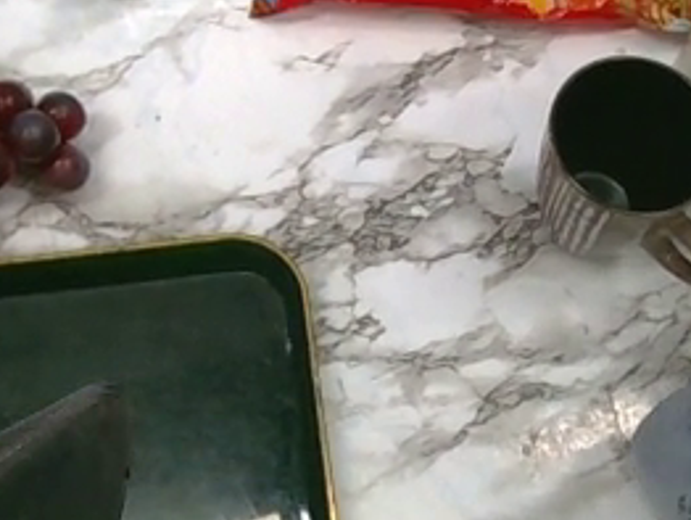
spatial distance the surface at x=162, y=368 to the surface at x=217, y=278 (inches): 1.8
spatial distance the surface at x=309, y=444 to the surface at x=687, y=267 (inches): 6.6
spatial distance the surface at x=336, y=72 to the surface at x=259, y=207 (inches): 3.0
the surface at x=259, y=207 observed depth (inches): 18.4
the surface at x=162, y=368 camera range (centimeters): 44.1
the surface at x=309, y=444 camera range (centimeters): 42.3
